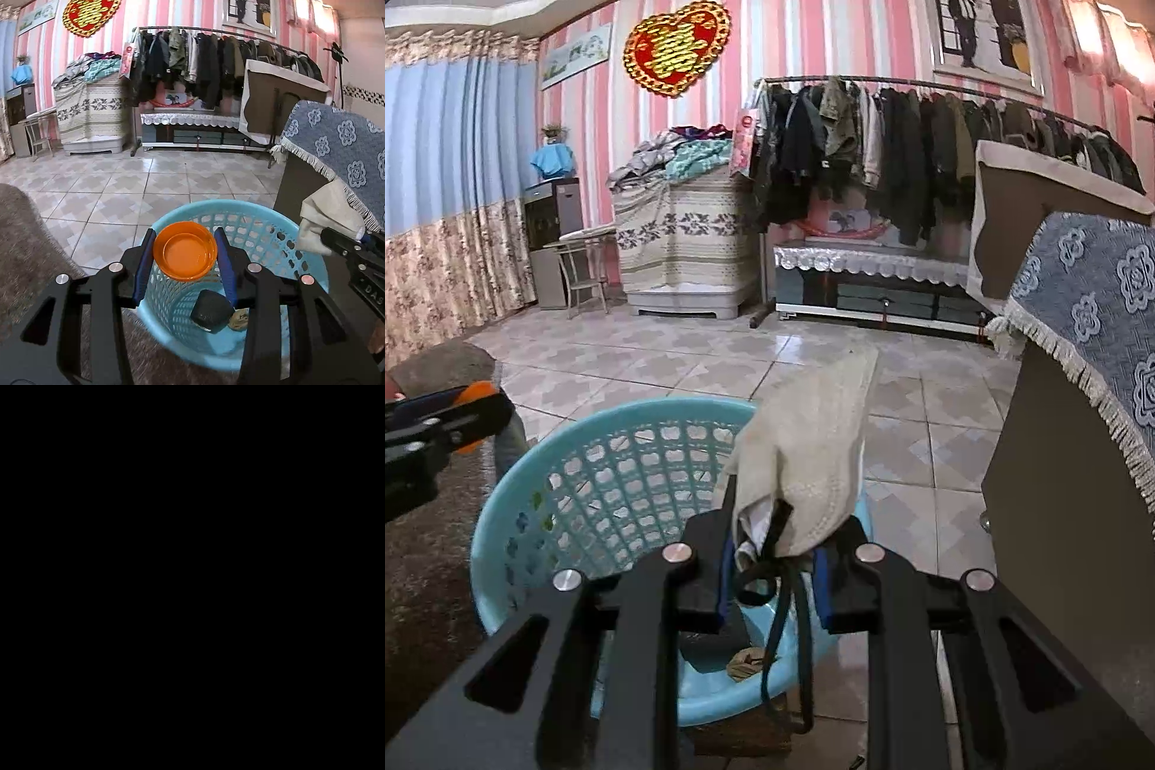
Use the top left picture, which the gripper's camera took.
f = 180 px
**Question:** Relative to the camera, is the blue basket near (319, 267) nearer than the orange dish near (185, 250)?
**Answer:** no

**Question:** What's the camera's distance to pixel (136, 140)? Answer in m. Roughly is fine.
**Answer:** 1.93

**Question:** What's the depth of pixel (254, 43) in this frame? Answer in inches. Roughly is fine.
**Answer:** 51

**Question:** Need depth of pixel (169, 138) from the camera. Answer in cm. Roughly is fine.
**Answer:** 182

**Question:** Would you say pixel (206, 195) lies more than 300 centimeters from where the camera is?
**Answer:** no

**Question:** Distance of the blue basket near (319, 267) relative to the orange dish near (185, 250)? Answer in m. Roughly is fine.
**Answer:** 0.20

